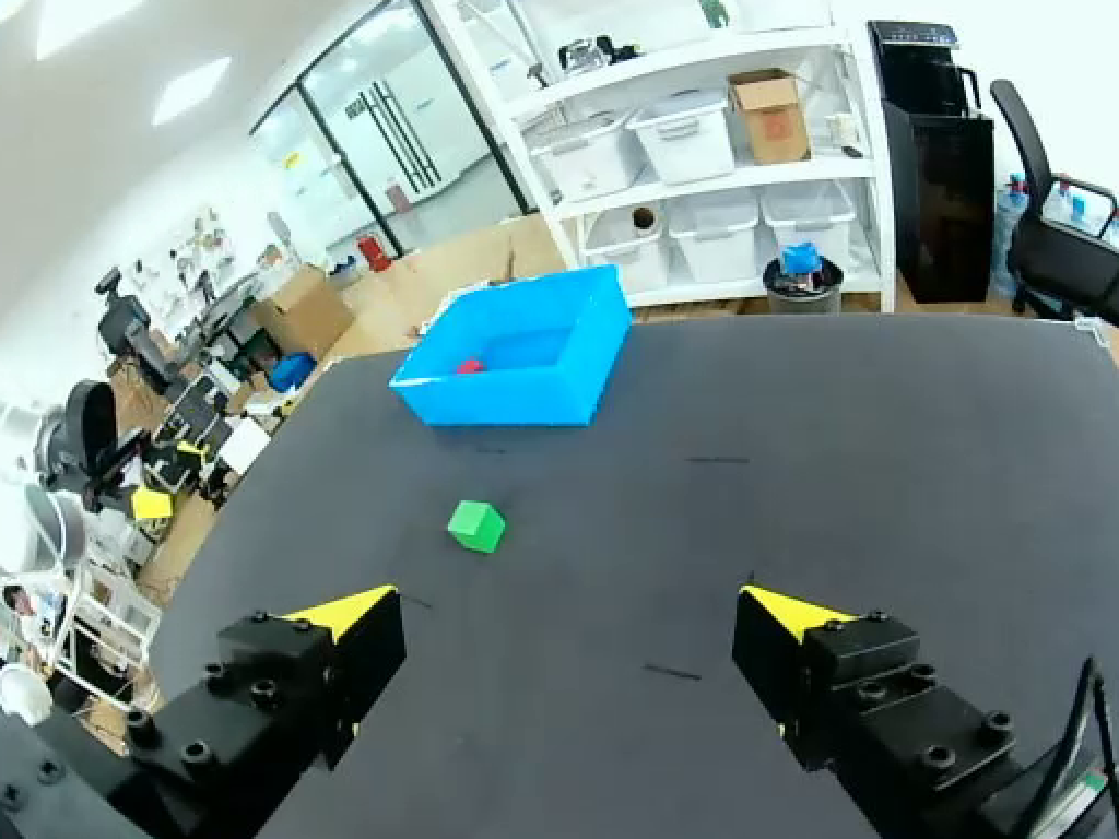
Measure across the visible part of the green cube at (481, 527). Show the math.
Physical size ~ 4.6 cm
Edge pixels: (450, 517), (504, 535)
Size in the image = sqrt((504 - 450)**2 + (535 - 517)**2) = 57 px
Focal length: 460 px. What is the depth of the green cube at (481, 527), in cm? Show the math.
Depth = focal length * physical size / size in the image = 460 * 4.6 / 57 = 37.1 cm
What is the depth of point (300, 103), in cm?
282.1
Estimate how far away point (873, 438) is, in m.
0.293
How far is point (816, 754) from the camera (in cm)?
6.2
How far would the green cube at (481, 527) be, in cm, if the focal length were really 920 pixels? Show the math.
Depth = focal length * physical size / size in the image = 920 * 4.6 / 57 = 74.2 cm
